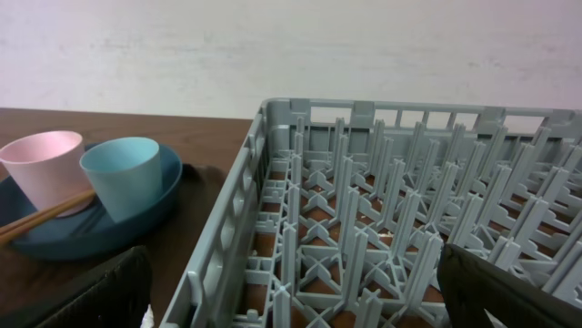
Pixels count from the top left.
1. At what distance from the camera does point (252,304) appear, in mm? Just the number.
260
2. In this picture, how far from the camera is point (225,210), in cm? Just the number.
22
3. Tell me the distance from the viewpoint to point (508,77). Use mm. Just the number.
523
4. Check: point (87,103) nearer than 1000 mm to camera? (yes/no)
Yes.
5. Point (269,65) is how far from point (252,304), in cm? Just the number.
43
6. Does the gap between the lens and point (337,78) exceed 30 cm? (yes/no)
Yes.
